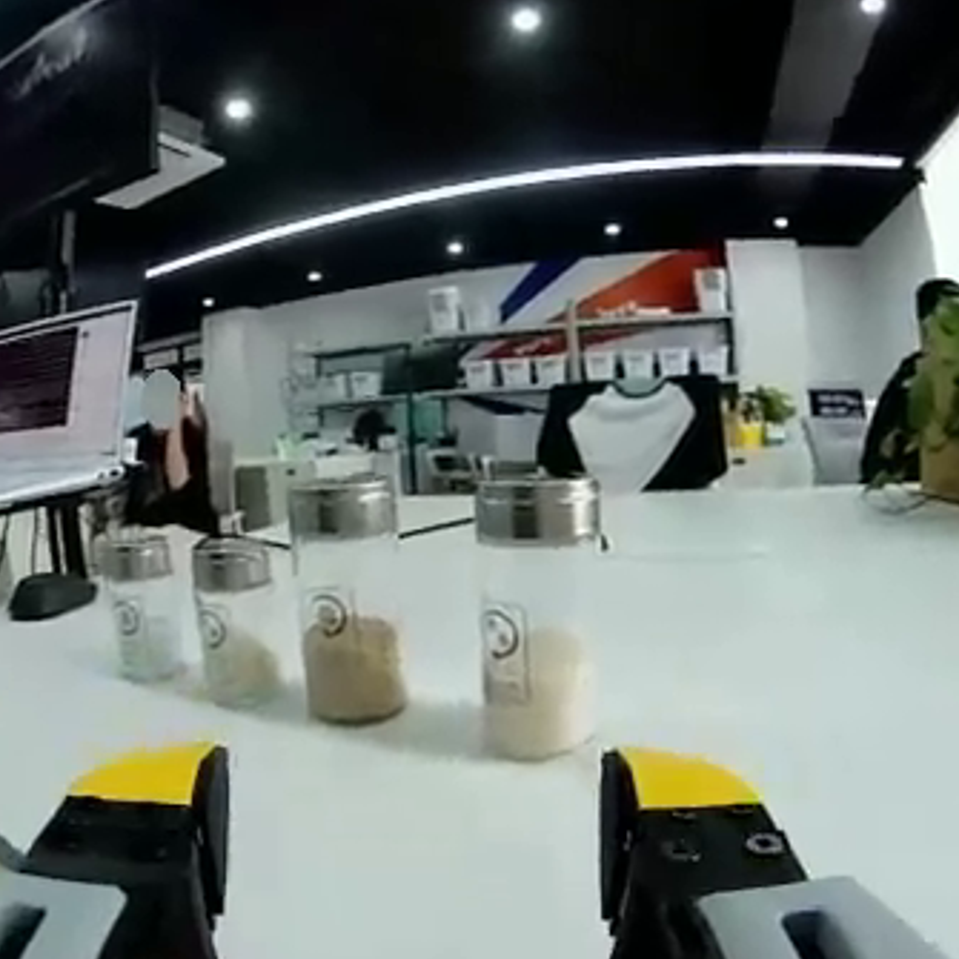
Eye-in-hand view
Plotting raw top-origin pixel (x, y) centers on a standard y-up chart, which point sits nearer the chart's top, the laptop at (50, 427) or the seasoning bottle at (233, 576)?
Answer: the seasoning bottle
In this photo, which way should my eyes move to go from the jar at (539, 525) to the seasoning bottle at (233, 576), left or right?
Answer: left
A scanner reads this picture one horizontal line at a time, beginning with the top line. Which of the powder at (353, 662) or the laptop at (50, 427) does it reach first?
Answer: the laptop
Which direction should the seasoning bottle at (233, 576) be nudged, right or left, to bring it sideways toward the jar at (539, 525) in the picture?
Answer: right
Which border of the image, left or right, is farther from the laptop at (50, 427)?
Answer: right
